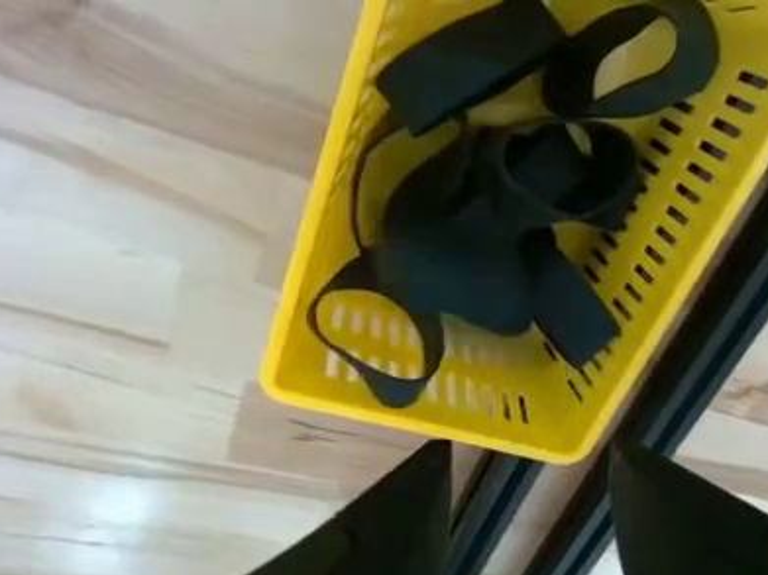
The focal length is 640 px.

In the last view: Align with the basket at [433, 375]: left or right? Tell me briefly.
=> From what I can see, left.
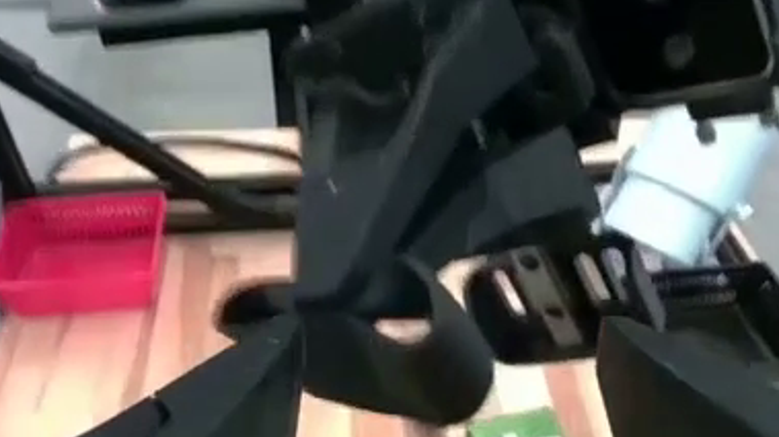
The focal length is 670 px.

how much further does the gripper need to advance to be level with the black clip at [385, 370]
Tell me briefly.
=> Still 8 mm.
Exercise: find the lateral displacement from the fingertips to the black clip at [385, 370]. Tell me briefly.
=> Roughly 11 mm left for the black clip at [385, 370].
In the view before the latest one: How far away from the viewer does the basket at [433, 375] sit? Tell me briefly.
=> I'd estimate 223 mm.
